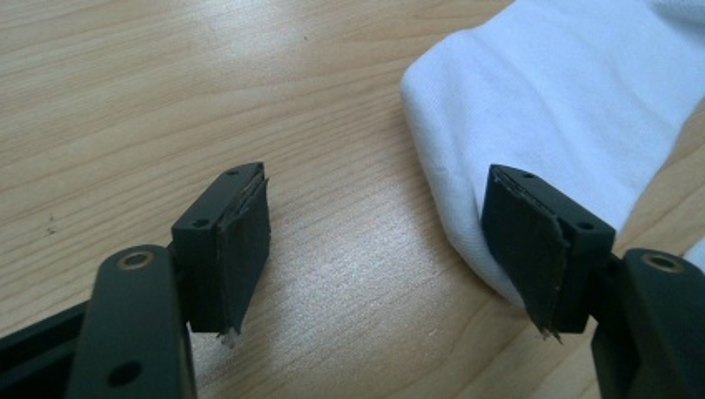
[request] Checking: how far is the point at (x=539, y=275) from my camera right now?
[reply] Approx. 7.4 cm.
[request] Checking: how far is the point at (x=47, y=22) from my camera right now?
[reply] Approx. 14.0 cm.
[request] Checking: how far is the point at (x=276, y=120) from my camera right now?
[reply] Approx. 12.4 cm.
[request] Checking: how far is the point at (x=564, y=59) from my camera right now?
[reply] Approx. 13.9 cm.
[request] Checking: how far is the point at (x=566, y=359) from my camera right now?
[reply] Approx. 9.4 cm.
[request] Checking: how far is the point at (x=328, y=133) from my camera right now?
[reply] Approx. 12.3 cm.
